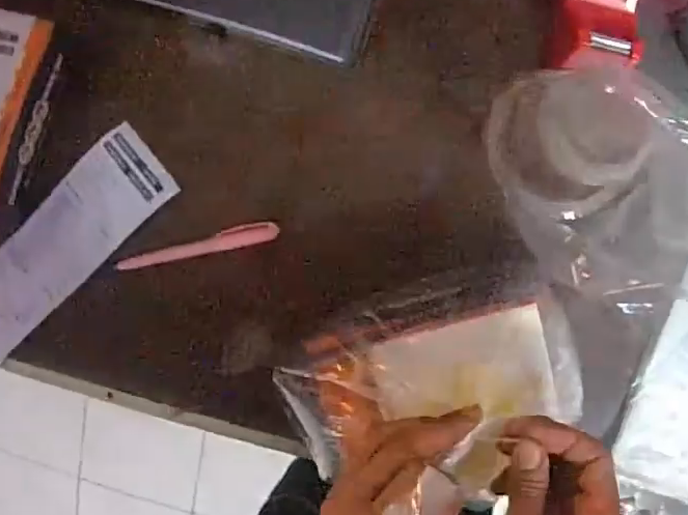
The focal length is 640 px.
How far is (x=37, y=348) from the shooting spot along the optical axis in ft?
1.738

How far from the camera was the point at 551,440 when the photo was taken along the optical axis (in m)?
0.325

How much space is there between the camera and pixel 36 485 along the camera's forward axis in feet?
4.694

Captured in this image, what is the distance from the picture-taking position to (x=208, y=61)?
0.508m

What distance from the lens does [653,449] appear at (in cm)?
49.4

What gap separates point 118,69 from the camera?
0.505 meters

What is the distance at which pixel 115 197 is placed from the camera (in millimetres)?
513

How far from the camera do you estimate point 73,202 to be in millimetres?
512

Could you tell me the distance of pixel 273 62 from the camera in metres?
0.508
